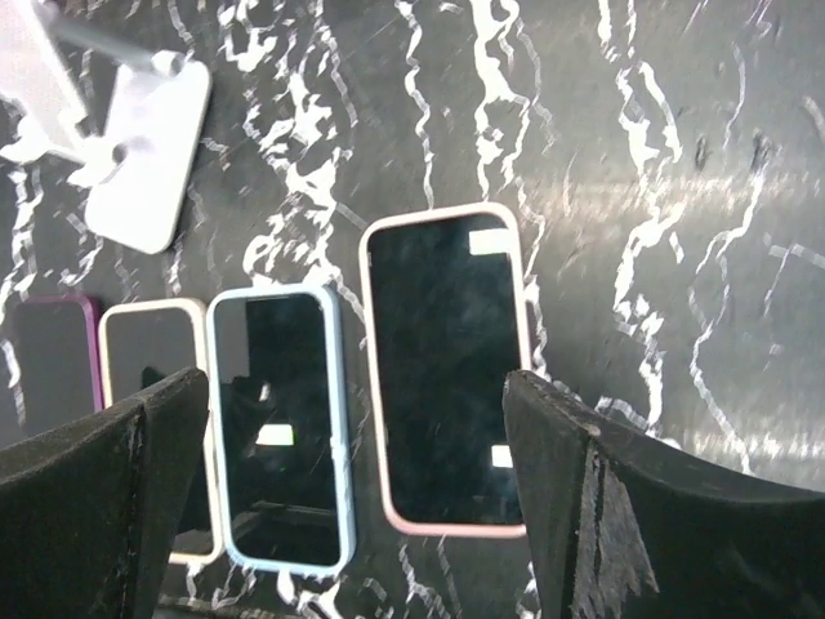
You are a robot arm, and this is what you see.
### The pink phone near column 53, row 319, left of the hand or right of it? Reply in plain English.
The lateral correction needed for the pink phone near column 53, row 319 is to the left.

